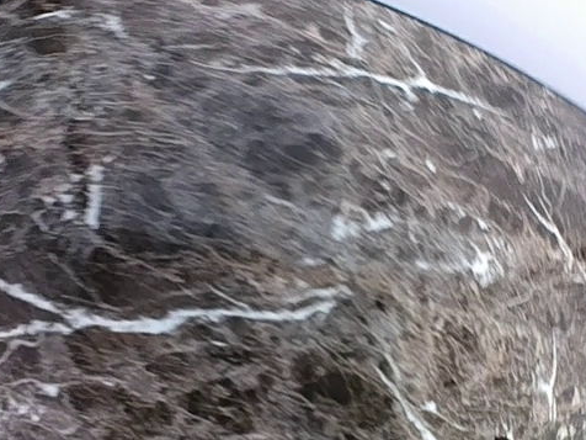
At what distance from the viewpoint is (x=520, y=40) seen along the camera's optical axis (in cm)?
40.4

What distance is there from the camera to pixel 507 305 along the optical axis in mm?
286

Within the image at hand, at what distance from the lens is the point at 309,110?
0.949 feet

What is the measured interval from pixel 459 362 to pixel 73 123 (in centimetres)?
29.2

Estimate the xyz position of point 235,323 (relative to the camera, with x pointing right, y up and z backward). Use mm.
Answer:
(-31, -55, -222)

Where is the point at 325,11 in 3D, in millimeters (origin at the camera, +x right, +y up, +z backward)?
(27, 180, -336)

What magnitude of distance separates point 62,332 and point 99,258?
0.044 metres

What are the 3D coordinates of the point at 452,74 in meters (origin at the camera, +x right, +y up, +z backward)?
(0.147, 0.137, -0.360)

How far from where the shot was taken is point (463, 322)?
26.8cm

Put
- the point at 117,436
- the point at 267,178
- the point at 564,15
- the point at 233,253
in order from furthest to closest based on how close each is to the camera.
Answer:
the point at 564,15 > the point at 267,178 > the point at 233,253 > the point at 117,436

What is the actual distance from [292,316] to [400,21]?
296 millimetres

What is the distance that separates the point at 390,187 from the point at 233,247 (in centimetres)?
11.9

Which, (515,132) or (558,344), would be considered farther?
(515,132)

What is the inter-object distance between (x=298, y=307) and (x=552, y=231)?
0.833ft

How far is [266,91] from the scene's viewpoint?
11.17 inches

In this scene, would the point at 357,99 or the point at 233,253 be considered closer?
the point at 233,253

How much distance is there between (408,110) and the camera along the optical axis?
1.054 ft

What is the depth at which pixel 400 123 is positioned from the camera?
0.313 meters

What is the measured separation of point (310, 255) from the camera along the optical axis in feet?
0.820

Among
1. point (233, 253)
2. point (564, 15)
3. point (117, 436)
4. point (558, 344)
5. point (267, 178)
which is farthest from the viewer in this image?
point (564, 15)

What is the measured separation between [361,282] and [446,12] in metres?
0.318

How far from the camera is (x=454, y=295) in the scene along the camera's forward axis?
0.273 metres
